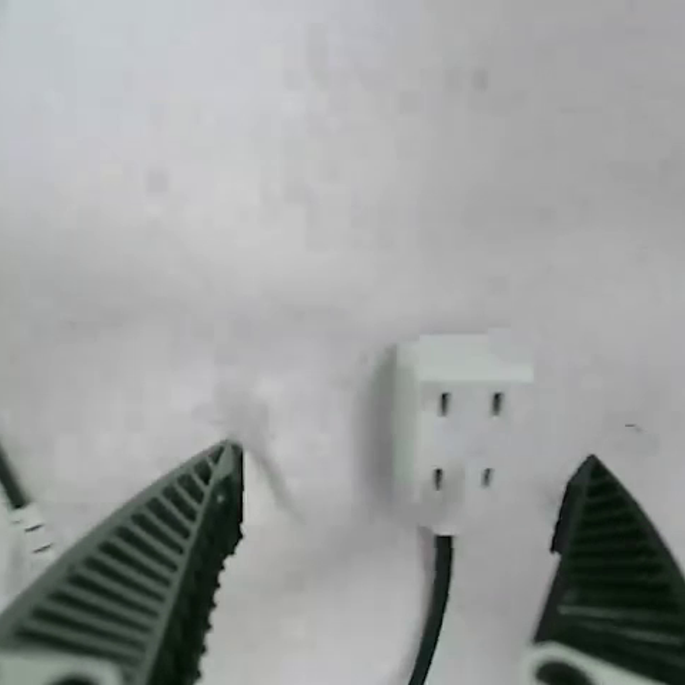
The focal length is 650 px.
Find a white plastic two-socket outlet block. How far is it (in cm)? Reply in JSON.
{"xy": [461, 391], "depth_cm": 15.9}
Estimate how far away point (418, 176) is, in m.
0.137
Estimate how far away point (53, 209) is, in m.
0.144
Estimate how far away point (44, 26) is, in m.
0.127
